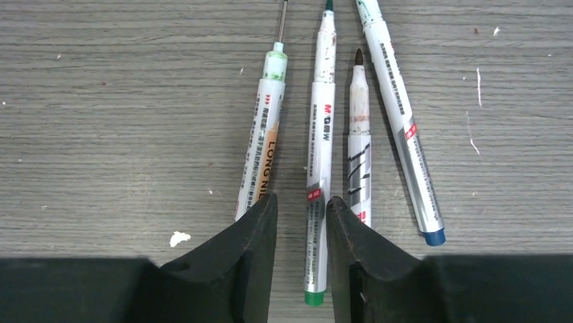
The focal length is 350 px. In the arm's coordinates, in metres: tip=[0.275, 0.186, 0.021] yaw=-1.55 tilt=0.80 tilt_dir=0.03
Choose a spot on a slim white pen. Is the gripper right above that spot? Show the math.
Slim white pen: at (319, 177)
Spot straight below the gripper: (299, 199)
Error right in the image ≈ 0.008 m
Error up in the image ≈ 0.011 m
Image right, in the arm's axes = (cos(yaw), sin(yaw)) = (cos(-1.55), sin(-1.55)) = (0.021, -1.000)
Image up, in the arm's axes = (-sin(yaw), cos(yaw)) = (1.000, 0.021)
Move = error right · image right + error up · image up = 0.008 · (0.021, -1.000) + 0.011 · (1.000, 0.021) = (0.011, -0.008) m
New position = tip + move = (0.275, 0.186) + (0.011, -0.008) = (0.286, 0.178) m
Length of the move = √(0.011² + (-0.008)²) = 0.014 m
Lined up (within 0.02 m)? 0.014 < 0.02, so yes
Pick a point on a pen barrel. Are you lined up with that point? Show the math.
Pen barrel: at (359, 177)
Spot straight below the gripper: (299, 199)
Error right in the image ≈ 0.025 m
Error up in the image ≈ 0.010 m
Image right, in the arm's axes = (cos(yaw), sin(yaw)) = (cos(-1.55), sin(-1.55)) = (0.021, -1.000)
Image up, in the arm's axes = (-sin(yaw), cos(yaw)) = (1.000, 0.021)
Move = error right · image right + error up · image up = 0.025 · (0.021, -1.000) + 0.010 · (1.000, 0.021) = (0.011, -0.025) m
New position = tip + move = (0.275, 0.186) + (0.011, -0.025) = (0.286, 0.161) m
Length of the move = √(0.011² + (-0.025)²) = 0.027 m
Lined up (within 0.02 m)? 0.027 ≥ 0.02, so no
